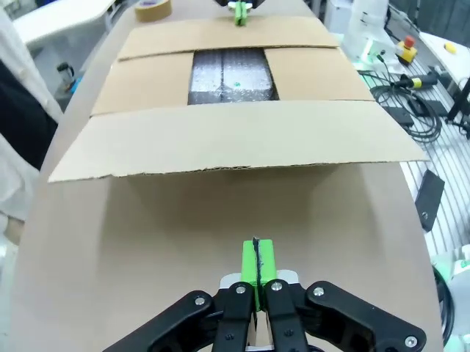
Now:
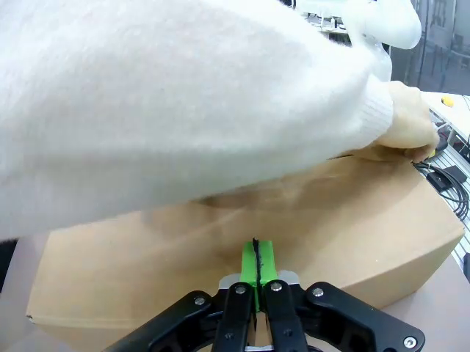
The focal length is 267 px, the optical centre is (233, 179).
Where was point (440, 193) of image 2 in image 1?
[417, 117]
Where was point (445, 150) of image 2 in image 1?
[434, 86]
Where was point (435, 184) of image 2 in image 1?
[413, 108]
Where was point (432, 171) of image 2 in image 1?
[414, 98]
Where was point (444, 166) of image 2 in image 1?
[429, 98]
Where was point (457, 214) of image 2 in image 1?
[426, 135]
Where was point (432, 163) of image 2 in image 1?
[417, 92]
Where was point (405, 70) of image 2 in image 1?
[432, 18]
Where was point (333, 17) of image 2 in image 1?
out of view
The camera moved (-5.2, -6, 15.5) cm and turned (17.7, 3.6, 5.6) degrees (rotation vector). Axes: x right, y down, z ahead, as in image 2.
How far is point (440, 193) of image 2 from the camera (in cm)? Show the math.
Same point in image 1: (417, 117)
Lens distortion: too large to triangulate
Depth by eye ≈ 53.7 cm
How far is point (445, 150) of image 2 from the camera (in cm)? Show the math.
Same point in image 1: (434, 86)
Lens distortion: too large to triangulate
Depth by eye ≈ 66.5 cm
